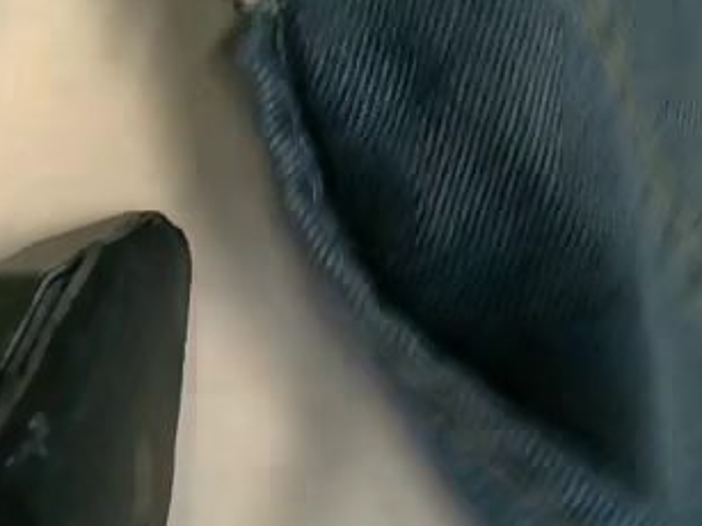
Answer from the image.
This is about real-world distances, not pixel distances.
How distant is the spot at 81,271 from the spot at 522,291? Answer: I'd say 4.7 cm.
Estimate depth: the spot at 522,291. Answer: Close to 9.8 cm.
What depth does the camera see the spot at 479,19 at? Answer: The camera is 9.5 cm from the spot at 479,19.
